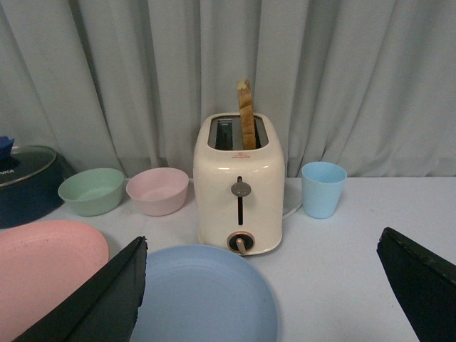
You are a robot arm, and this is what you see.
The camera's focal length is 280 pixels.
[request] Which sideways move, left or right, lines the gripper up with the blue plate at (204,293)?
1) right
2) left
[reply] 2
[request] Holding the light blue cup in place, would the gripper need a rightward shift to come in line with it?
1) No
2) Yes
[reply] 2
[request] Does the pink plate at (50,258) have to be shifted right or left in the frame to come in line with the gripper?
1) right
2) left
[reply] 1
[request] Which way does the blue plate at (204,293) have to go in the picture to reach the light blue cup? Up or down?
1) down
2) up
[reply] 2
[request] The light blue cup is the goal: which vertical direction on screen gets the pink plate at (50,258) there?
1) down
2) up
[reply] 2
